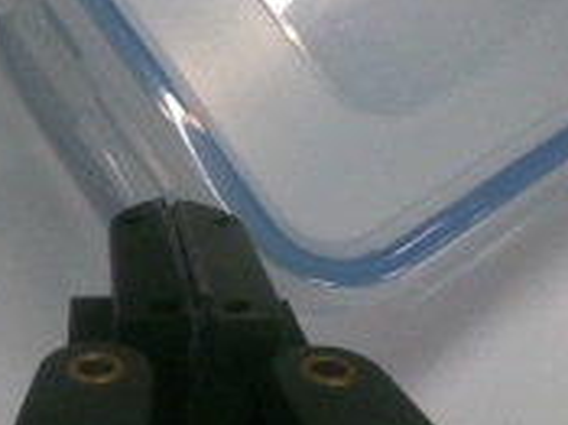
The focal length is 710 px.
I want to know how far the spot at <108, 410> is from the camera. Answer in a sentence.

Seen from the camera, the spot at <108, 410> lies at a depth of 67mm.

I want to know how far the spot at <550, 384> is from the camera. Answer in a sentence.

Seen from the camera, the spot at <550, 384> lies at a depth of 189mm.

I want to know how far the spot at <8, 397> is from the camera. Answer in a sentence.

Seen from the camera, the spot at <8, 397> lies at a depth of 140mm.

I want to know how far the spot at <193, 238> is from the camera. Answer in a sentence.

Seen from the camera, the spot at <193, 238> lies at a depth of 103mm.

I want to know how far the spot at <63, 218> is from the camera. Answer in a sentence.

Seen from the camera, the spot at <63, 218> lies at a depth of 161mm.

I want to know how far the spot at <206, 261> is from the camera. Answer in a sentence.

Seen from the camera, the spot at <206, 261> lies at a depth of 96mm.

